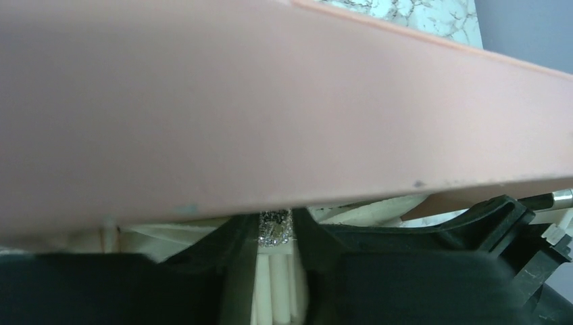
### So how far away from us is pixel [526, 240] in this picture? (in cm) Return JSON.
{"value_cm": 14.8}

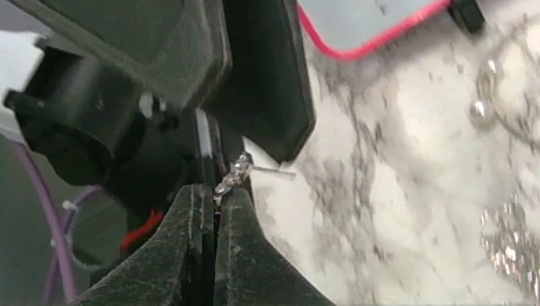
### So how far away from us is pixel [458, 170] in this picture? (in cm) Return JSON.
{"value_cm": 36.6}

